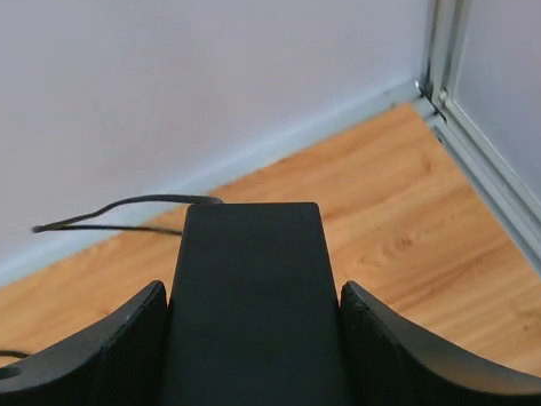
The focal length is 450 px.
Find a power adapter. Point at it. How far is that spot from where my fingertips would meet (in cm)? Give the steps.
Where the fingertips would meet: at (255, 298), depth ≈ 14.9 cm
Power adapter: at (255, 403), depth ≈ 10.8 cm
Forward = object depth − fingertip depth = 10.8 − 14.9 = -4.1 cm
Right of the fingertips ≈ 0.0 cm
Down from the fingertips ≈ 2.0 cm
Straight-line distance = √(forward² + right² + down²) = √((-4.1)² + 0.0² + 2.0²) = 4.6 cm
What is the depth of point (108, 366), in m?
0.089
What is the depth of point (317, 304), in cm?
13.1
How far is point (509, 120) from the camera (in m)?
0.424
